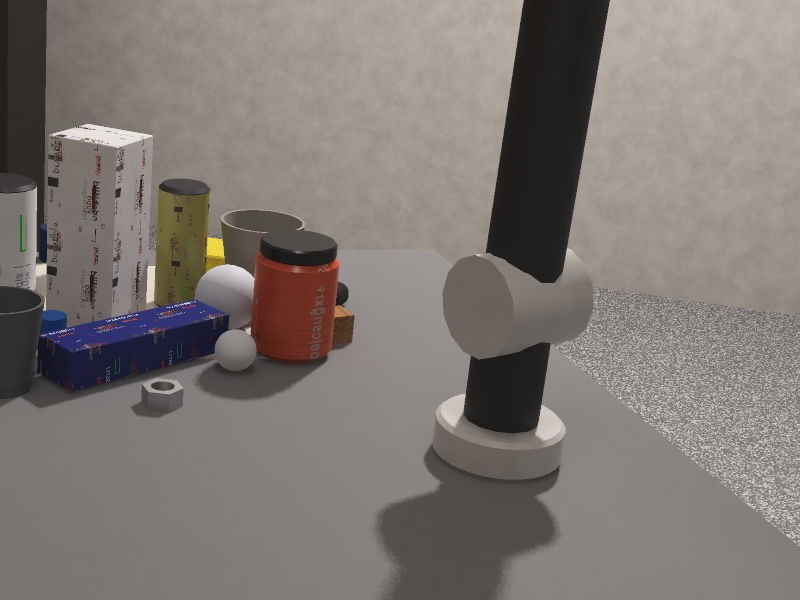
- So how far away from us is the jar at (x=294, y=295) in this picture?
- about 119.6 cm
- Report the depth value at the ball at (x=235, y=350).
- about 117.6 cm
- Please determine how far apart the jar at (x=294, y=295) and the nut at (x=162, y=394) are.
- about 17.3 cm
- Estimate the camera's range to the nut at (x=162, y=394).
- about 109.1 cm
